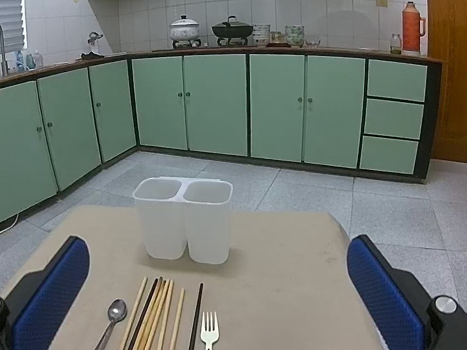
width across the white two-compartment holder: 14.2 centimetres
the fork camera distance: 35.9 centimetres
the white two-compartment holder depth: 46.3 centimetres
